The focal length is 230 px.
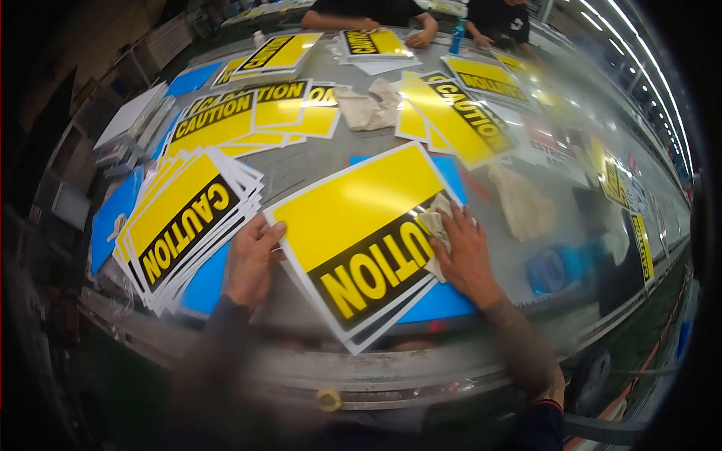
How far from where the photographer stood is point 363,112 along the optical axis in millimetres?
547

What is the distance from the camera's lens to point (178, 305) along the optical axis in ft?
1.203

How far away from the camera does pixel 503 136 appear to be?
1.769 ft

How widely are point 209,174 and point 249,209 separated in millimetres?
170

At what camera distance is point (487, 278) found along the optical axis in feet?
1.094

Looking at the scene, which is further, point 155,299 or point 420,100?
point 420,100

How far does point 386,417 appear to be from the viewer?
344 mm

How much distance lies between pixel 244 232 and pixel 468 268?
1.198 ft

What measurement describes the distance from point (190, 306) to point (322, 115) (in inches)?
22.03

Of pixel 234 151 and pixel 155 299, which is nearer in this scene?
pixel 155 299

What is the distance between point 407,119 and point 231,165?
1.498 feet

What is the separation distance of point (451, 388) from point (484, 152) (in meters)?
0.538

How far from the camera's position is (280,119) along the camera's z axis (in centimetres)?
54.9

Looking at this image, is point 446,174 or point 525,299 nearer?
point 525,299

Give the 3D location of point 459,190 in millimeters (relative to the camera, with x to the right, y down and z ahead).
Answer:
(229, -82, 463)

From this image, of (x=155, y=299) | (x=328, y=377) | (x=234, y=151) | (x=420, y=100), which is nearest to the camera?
(x=328, y=377)

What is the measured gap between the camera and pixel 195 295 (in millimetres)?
382

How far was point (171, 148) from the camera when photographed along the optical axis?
538mm

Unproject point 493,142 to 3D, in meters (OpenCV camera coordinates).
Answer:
(0.385, -0.236, 0.524)

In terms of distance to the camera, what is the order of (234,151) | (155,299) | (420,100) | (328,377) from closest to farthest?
(328,377)
(155,299)
(234,151)
(420,100)

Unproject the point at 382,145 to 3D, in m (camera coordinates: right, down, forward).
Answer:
(0.066, -0.191, 0.516)

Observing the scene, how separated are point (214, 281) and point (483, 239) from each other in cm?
53.8

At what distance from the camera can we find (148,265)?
15.16 inches
